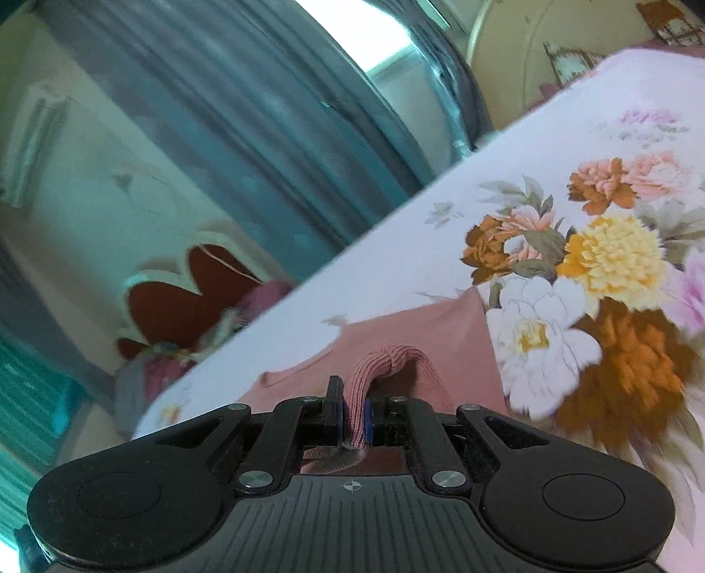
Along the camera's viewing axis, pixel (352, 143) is one hundred twenty-three centimetres out.
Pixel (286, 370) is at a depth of fifty-one centimetres.
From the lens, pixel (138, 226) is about one hundred fifty-three centimetres away.
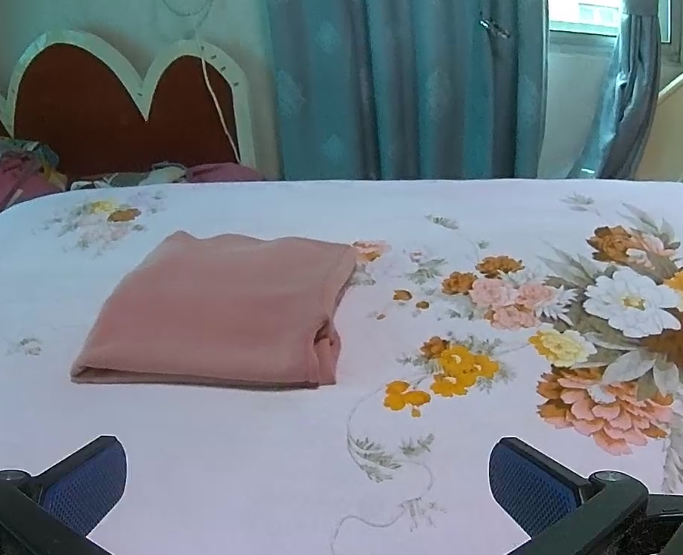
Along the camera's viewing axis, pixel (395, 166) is one hundred eighty centimetres out.
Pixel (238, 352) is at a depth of fifty-one centimetres.
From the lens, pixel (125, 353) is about fifty-one centimetres away.
